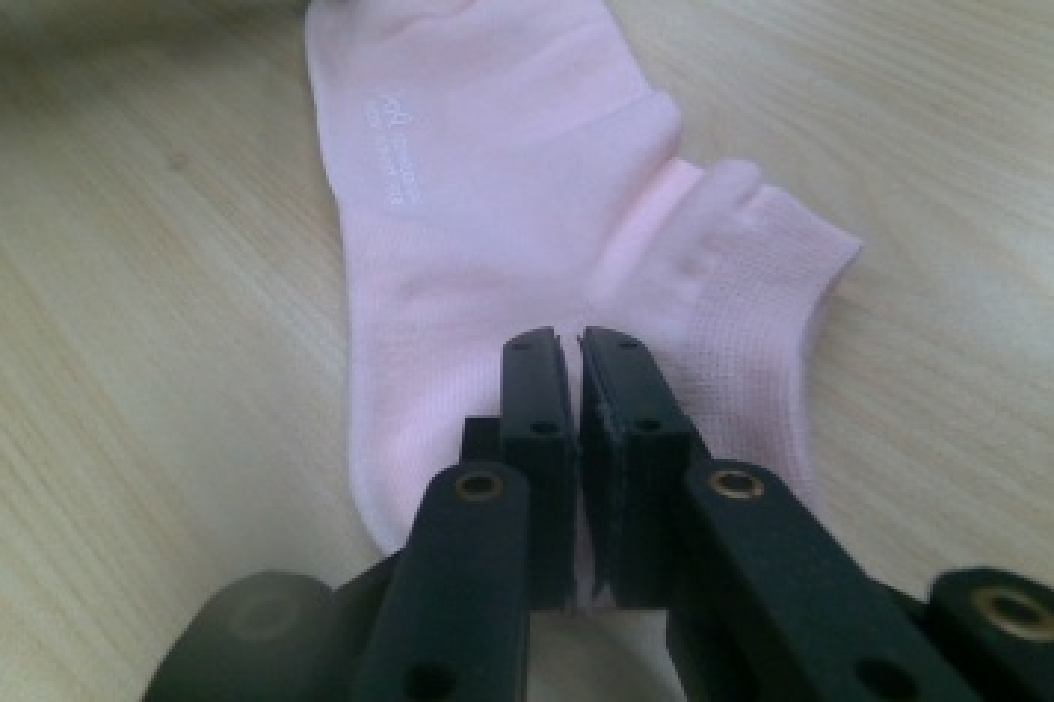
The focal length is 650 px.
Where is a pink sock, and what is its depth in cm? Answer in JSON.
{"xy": [531, 217], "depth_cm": 12.6}
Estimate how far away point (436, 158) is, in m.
0.15
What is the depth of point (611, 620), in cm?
9.7
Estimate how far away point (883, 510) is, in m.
0.11
